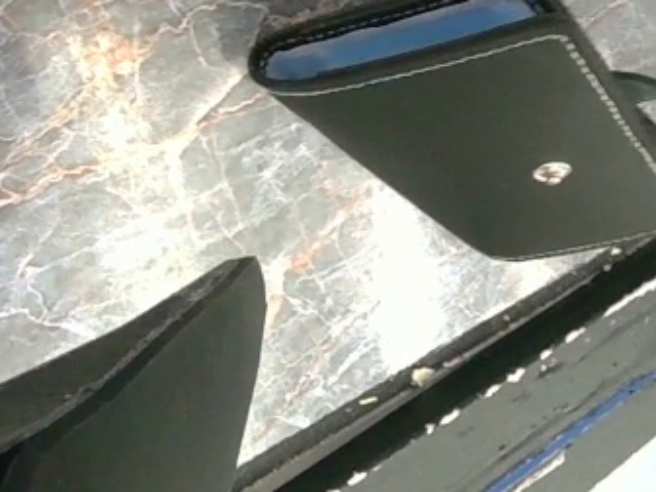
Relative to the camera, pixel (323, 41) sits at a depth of 0.18 m.
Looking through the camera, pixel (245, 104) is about 0.21 m away.
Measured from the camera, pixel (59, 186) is 0.19 m away.
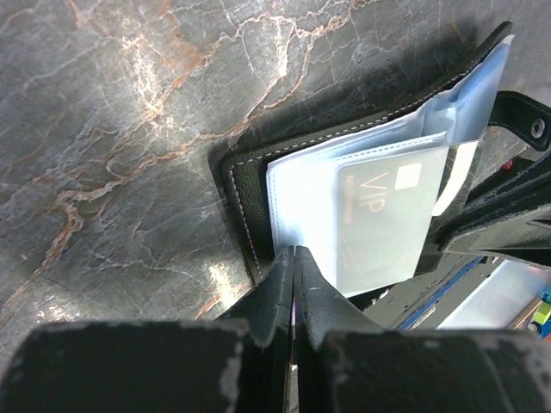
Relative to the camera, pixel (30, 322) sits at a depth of 0.10 m.
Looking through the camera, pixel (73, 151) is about 0.09 m away.
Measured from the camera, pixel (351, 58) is 0.13 m away.
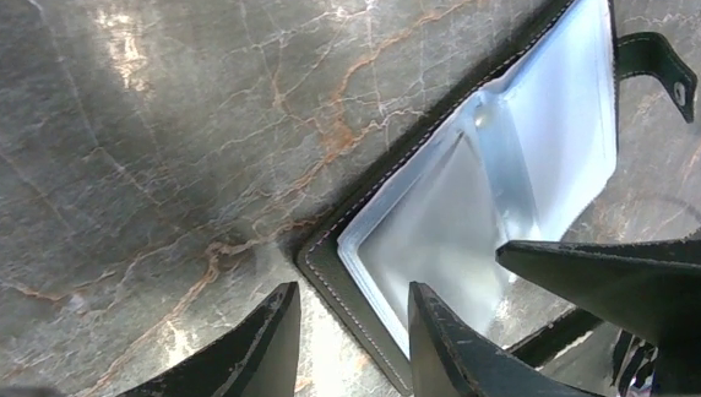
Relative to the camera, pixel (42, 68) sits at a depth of 0.10 m.
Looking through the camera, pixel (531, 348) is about 0.31 m away.
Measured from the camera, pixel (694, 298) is 0.17 m away.
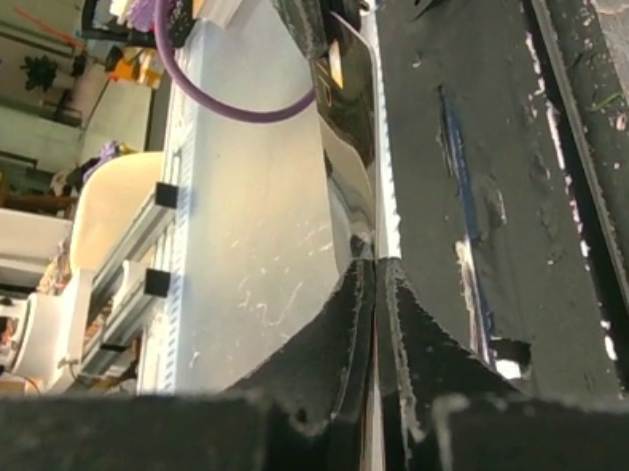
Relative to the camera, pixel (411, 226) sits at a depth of 0.37 m.
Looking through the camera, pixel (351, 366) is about 0.09 m away.
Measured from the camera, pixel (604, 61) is 0.28 m away.
